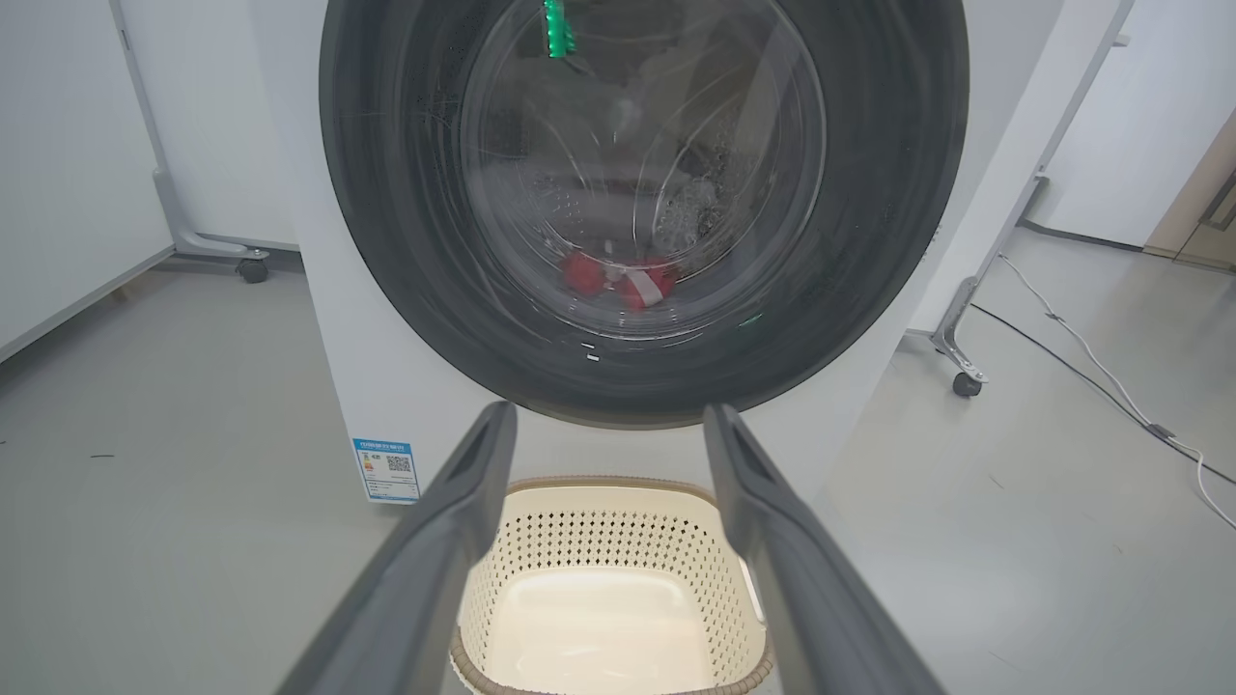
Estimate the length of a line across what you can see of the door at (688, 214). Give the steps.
Real span ~ 43.6 cm
Edges: (344, 214), (941, 214)
Span in pixels = 941 - 344 = 597 px
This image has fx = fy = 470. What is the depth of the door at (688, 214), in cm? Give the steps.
Depth = focal length * real span / span in pixels = 470 * 43.6 / 597 = 34.3 cm
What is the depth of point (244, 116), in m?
0.827
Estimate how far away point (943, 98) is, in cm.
30.0
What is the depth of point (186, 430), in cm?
62.8
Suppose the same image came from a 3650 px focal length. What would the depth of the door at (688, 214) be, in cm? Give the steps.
Depth = focal length * real span / span in pixels = 3650 * 43.6 / 597 = 266.6 cm
